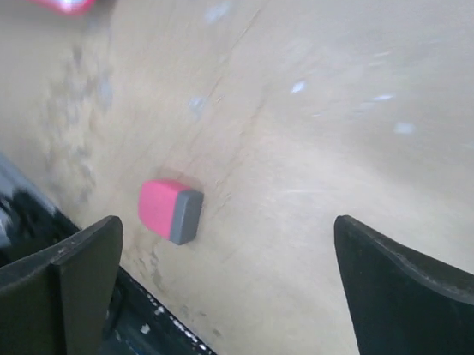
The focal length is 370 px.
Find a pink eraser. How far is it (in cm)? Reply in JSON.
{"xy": [170, 202], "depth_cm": 28.8}
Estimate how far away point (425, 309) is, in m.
0.082
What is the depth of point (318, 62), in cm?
23.5
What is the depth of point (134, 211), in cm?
34.2
